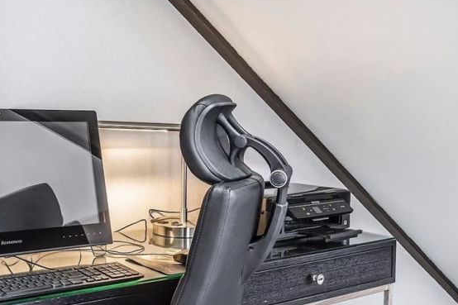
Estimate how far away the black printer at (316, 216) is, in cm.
187.1
